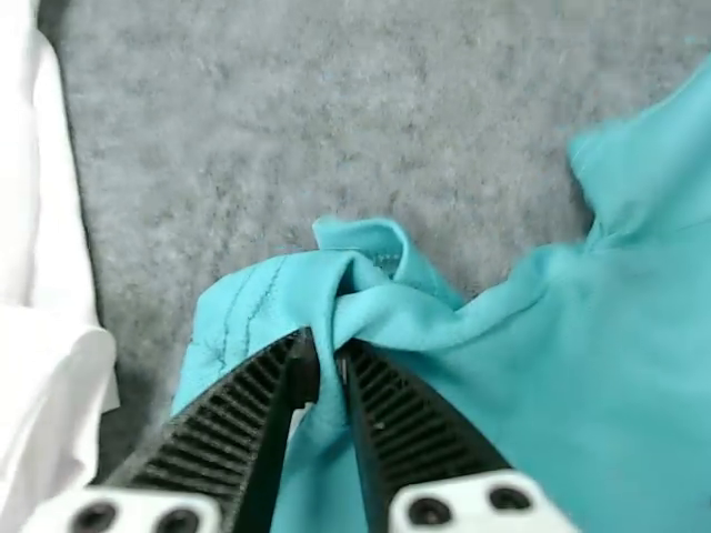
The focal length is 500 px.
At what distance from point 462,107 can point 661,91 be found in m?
0.067

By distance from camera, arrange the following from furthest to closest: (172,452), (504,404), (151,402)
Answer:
(151,402)
(504,404)
(172,452)

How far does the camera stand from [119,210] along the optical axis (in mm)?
168

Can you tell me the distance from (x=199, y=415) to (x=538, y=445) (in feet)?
0.289

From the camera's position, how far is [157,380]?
157 millimetres

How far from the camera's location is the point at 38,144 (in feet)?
0.550

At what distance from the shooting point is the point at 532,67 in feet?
0.570

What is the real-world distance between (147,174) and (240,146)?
0.107ft

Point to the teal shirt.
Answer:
[578,366]

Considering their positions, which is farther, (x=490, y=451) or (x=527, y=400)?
(x=527, y=400)

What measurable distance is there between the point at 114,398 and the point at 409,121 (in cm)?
12.9

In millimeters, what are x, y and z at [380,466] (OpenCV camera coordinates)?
(6, 35, 85)

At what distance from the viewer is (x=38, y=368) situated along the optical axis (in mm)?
130

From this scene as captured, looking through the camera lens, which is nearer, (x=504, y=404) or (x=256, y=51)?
(x=504, y=404)

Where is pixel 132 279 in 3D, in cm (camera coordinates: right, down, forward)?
(-6.8, 0.6, 16.3)

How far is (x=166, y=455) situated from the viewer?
85 mm

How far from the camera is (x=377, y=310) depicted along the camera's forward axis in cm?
12.1

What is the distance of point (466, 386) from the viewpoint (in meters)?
0.132
